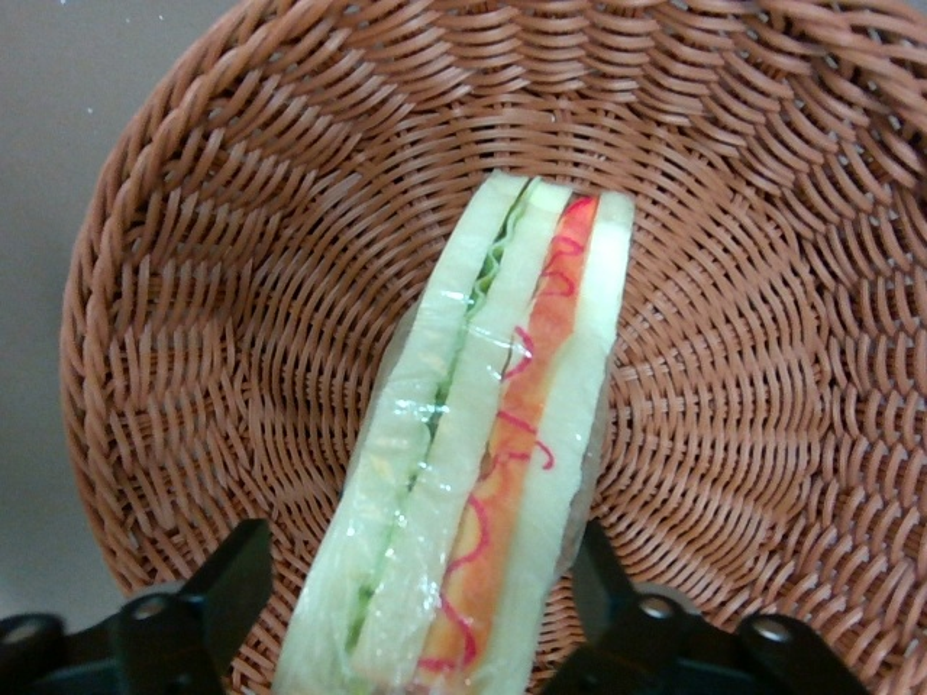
Q1. Is there more horizontal room between the round reddish-brown wicker basket at pixel (217, 290) and the left edge of the photo than between it and the right edge?
A1. no

Q2. Scanning sideways across the image, starting from which edge, left or right, would the round reddish-brown wicker basket at pixel (217, 290) turn up sooner?
A2. left

